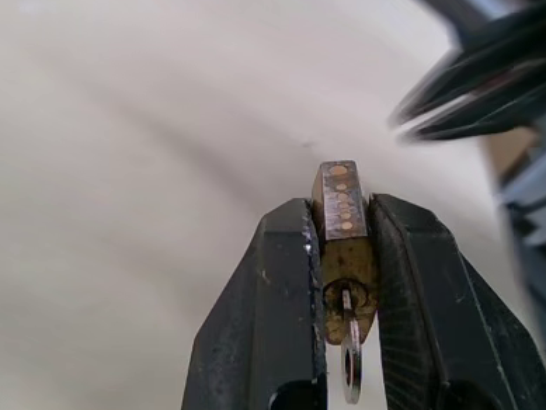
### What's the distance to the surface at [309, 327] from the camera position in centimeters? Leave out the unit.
6.5

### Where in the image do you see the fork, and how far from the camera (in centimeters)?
not in frame

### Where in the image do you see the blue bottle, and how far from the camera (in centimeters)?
can't see any blue bottle

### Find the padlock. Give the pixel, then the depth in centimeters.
[343, 240], 9.0 cm

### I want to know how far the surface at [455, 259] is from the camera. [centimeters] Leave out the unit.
7.5

